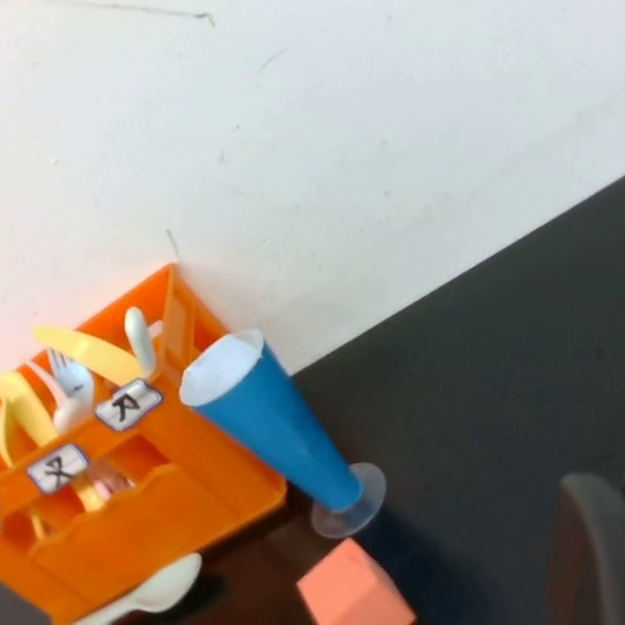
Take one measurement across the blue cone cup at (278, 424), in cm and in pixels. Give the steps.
Actual size ≈ 14.1 cm
Edges: (205, 351), (371, 517)
Size in the image = √((371 − 205)² + (517 − 351)²) = 235 px
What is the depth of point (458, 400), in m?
0.525
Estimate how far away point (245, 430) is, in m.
0.459
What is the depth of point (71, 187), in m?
0.572
